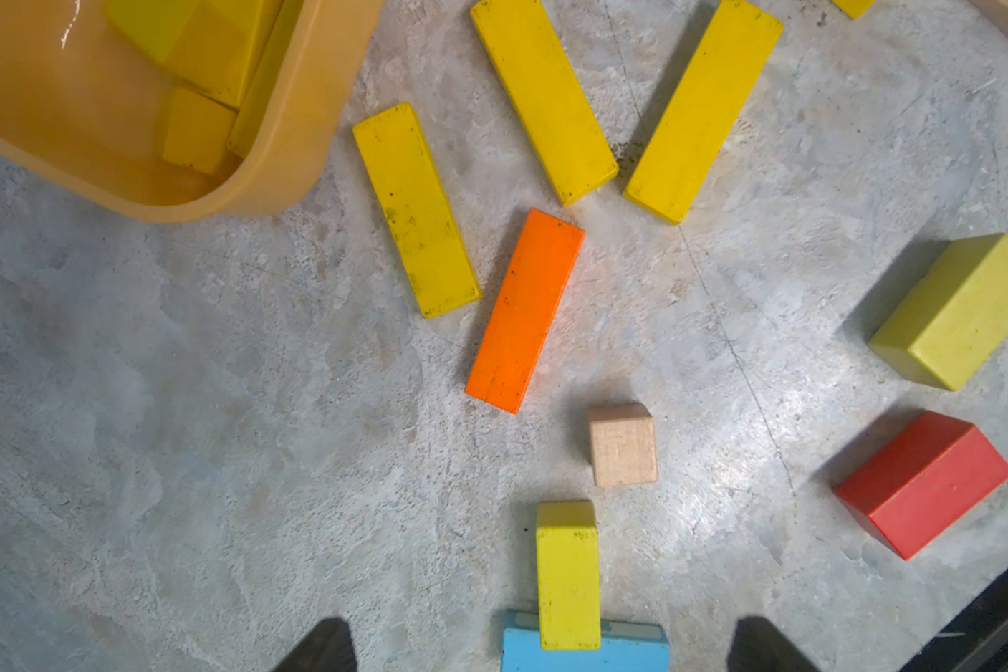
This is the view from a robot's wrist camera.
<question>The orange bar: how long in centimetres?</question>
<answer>Roughly 9 cm</answer>
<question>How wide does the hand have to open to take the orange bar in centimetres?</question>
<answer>Roughly 3 cm</answer>
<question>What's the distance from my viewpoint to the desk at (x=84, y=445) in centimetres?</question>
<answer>Roughly 26 cm</answer>
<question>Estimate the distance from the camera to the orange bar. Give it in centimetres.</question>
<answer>Roughly 23 cm</answer>
